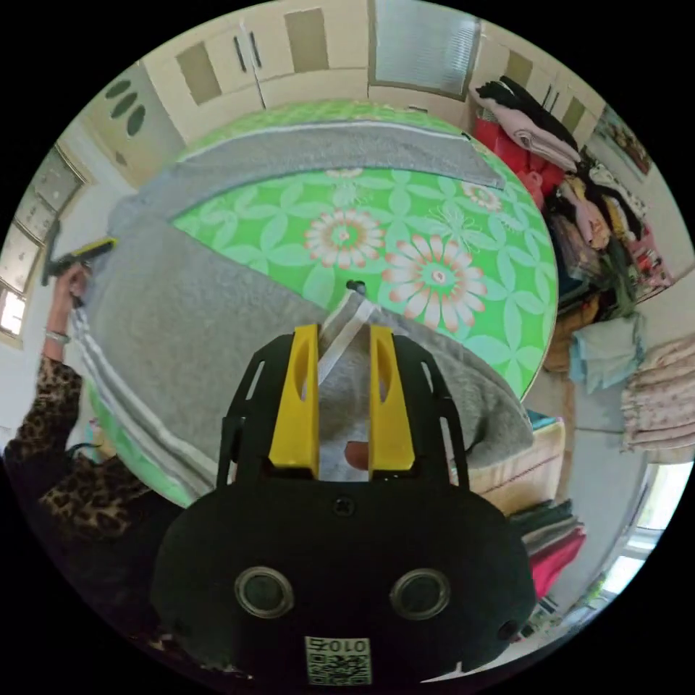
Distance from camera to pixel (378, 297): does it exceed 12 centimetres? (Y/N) Y
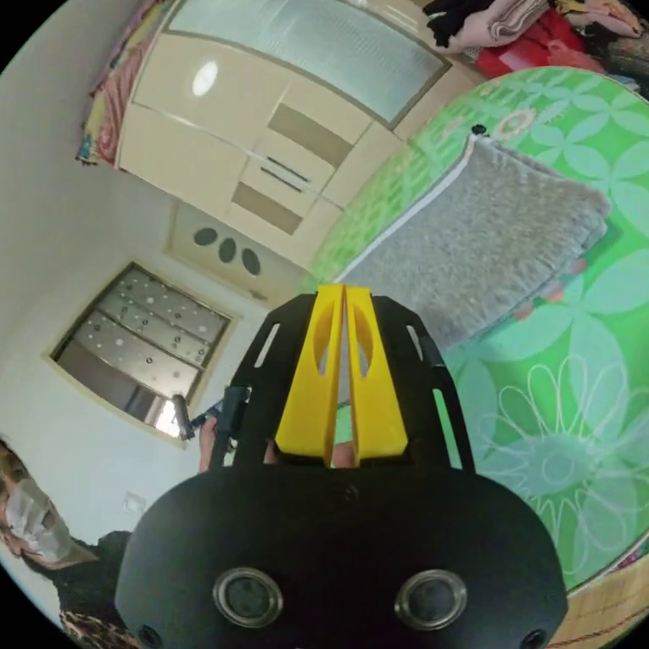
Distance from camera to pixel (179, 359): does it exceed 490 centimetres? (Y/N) N
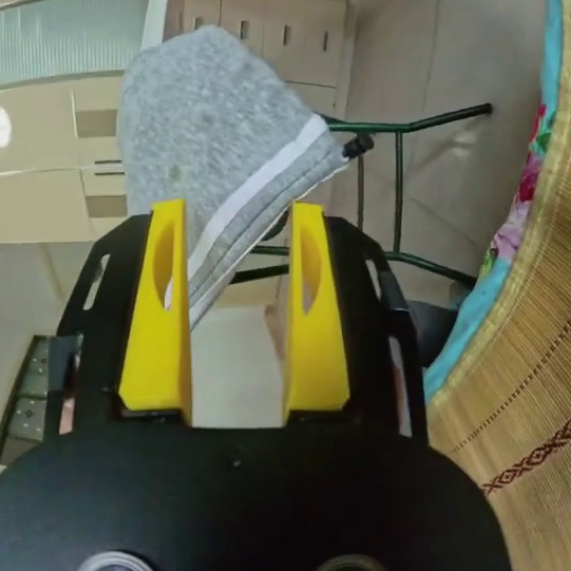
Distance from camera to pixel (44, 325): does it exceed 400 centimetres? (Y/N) N
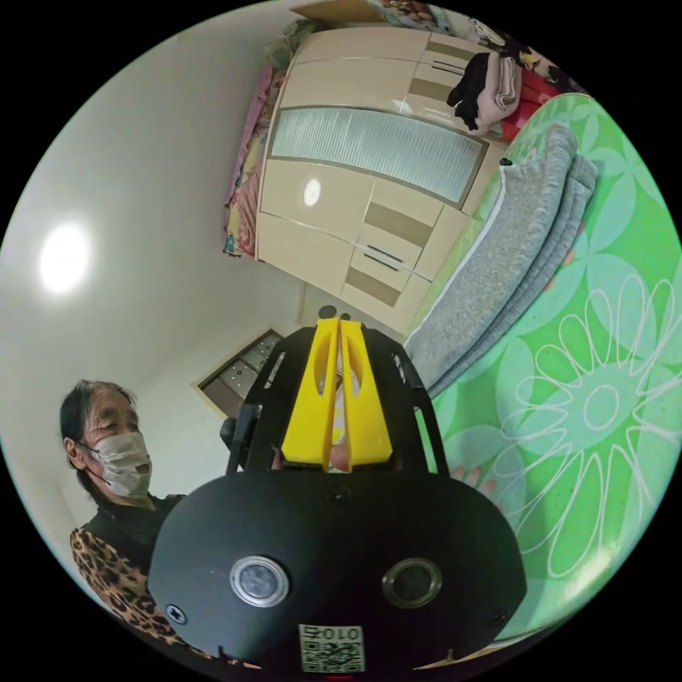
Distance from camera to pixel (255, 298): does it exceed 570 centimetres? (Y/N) N
